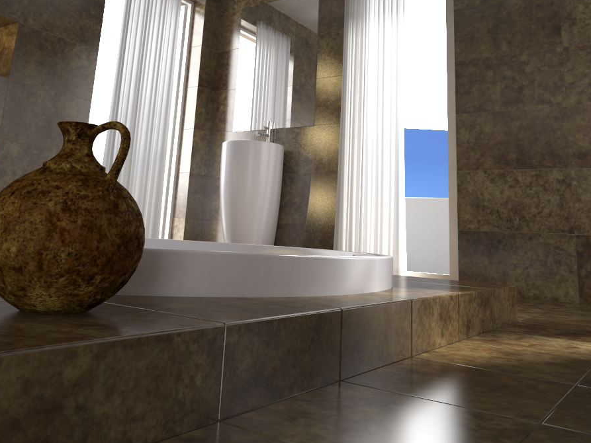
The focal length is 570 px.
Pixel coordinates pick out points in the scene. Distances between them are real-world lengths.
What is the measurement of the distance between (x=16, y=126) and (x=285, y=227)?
76.2 inches

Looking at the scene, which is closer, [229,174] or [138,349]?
[138,349]

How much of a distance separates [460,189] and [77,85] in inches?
99.9

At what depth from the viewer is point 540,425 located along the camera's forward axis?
922mm

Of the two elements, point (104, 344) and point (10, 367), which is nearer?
point (10, 367)

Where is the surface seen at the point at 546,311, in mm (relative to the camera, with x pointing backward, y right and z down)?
(-2690, 1104, 378)

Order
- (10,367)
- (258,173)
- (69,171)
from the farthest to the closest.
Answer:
(258,173) > (69,171) > (10,367)

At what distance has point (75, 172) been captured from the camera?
804 mm

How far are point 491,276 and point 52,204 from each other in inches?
122

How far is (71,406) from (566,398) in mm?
845

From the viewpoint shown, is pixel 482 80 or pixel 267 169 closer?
pixel 482 80

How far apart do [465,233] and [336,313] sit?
2.62m

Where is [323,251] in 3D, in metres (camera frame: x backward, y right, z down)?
(-2.46, 0.11, 0.12)

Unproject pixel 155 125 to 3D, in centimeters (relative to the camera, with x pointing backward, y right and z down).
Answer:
(-419, -104, -71)

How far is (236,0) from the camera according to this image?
467 cm

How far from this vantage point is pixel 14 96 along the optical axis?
327 cm

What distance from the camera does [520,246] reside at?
3.38m

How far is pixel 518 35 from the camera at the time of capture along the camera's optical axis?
339 cm

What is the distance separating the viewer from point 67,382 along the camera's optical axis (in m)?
0.63

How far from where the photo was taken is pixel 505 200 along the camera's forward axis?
343 centimetres

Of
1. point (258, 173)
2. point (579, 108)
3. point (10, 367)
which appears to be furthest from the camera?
point (258, 173)

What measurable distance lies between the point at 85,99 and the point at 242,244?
174 centimetres

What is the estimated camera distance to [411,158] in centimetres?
1829
